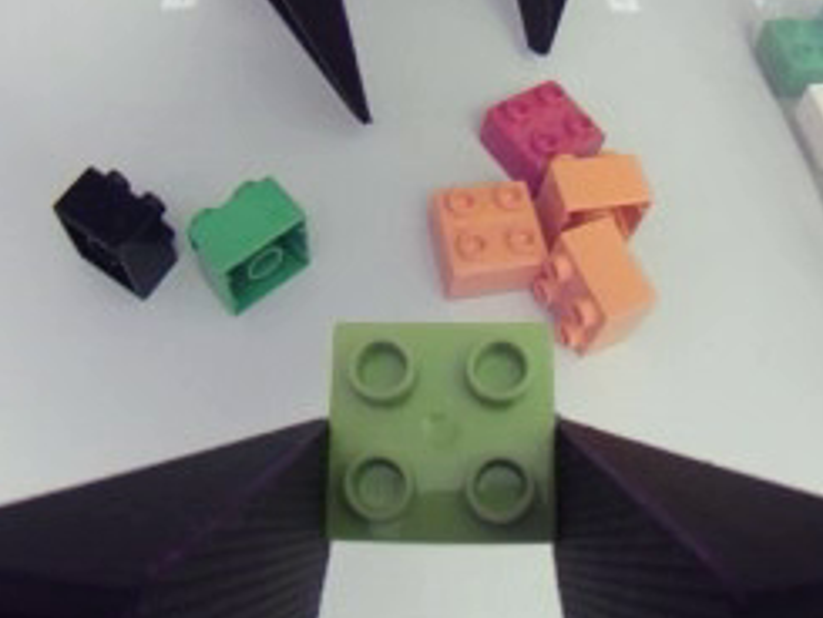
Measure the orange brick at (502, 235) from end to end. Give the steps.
Actual size ≈ 3.4 cm
Opposite edges: (434, 247), (540, 229)
Size in the image = √((540 − 434)² + (247 − 229)²) = 108 px
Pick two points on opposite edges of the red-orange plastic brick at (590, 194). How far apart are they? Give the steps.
Actual size ≈ 3.6 cm
Opposite edges: (539, 194), (650, 194)
Size in the image = 650 − 539 = 111 px
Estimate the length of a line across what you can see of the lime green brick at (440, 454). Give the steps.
Actual size ≈ 2.9 cm
Opposite edges: (440, 324), (440, 542)
Size in the image = 542 − 324 = 218 px
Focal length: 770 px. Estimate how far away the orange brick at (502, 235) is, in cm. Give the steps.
Depth = focal length × actual size ÷ size in the image = 770 × 3.4 ÷ 108 = 24.2 cm
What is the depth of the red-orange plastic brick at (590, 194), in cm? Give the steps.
Depth = focal length × actual size ÷ size in the image = 770 × 3.6 ÷ 111 = 25.0 cm
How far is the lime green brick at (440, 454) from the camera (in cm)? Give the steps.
Depth = focal length × actual size ÷ size in the image = 770 × 2.9 ÷ 218 = 10.2 cm
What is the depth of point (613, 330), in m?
0.23
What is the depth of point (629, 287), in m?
0.22
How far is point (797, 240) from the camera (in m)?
0.28
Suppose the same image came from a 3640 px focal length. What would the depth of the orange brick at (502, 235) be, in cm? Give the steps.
Depth = focal length × actual size ÷ size in the image = 3640 × 3.4 ÷ 108 = 114.6 cm
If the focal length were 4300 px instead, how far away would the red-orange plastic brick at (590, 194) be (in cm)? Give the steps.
Depth = focal length × actual size ÷ size in the image = 4300 × 3.6 ÷ 111 = 139.5 cm
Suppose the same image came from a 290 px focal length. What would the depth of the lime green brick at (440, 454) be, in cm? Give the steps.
Depth = focal length × actual size ÷ size in the image = 290 × 2.9 ÷ 218 = 3.9 cm
